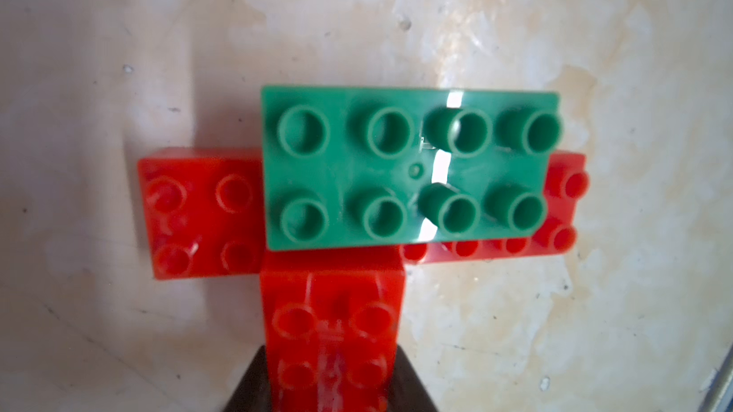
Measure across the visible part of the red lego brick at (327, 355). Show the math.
Actual span ≈ 3.1 cm
Opposite edges: (267, 358), (395, 352)
Span in pixels = √((395 − 267)² + (358 − 352)²) = 128 px
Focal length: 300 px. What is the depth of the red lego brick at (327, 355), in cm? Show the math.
Distance = focal length × actual span / span in pixels = 300 × 3.1 / 128 = 7.3 cm
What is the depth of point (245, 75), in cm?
8.6
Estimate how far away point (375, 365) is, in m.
0.072
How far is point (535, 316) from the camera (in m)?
0.130
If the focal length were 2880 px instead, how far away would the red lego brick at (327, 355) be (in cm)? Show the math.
Distance = focal length × actual span / span in pixels = 2880 × 3.1 / 128 = 69.8 cm
